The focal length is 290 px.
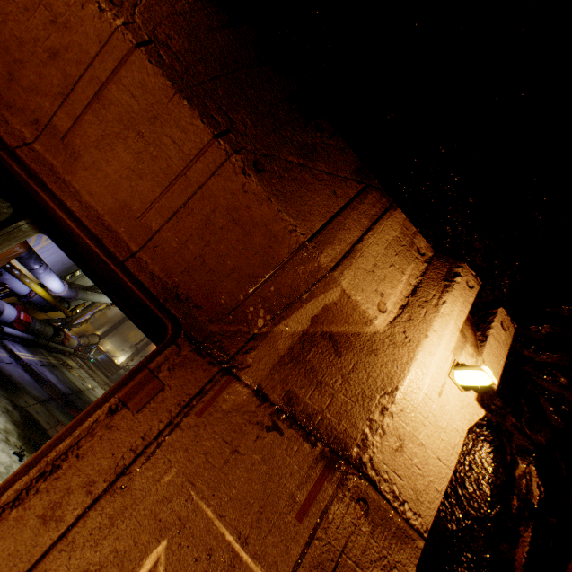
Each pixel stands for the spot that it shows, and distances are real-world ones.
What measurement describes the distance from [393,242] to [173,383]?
1.65 meters

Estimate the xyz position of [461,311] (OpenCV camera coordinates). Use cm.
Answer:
(114, 16, 188)

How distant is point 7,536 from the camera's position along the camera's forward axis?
120 centimetres

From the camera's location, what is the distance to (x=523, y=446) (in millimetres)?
1656

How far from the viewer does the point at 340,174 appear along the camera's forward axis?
75.8 inches

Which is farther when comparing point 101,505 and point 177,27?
point 177,27

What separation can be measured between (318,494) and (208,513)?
0.47m

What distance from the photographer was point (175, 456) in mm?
1355

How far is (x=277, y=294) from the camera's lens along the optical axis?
174cm

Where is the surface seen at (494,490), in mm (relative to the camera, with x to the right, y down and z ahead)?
(1023, 1004, 1415)

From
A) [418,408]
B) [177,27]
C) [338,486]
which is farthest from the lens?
[177,27]

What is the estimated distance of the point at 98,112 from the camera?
160 centimetres

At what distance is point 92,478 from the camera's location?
132 cm

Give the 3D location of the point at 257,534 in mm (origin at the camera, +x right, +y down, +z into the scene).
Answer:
(-115, 994, 1152)

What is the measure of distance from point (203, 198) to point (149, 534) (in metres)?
1.59

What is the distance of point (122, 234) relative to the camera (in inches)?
68.8

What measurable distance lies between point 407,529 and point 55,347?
18.6m

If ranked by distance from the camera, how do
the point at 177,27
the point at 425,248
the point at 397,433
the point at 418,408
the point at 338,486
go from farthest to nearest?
the point at 425,248, the point at 177,27, the point at 418,408, the point at 397,433, the point at 338,486

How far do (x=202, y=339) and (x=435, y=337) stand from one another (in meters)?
1.41

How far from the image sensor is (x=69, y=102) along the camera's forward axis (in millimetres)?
1605

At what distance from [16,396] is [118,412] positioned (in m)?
7.77

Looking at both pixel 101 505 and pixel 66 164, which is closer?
pixel 101 505

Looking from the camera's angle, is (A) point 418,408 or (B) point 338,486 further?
(A) point 418,408
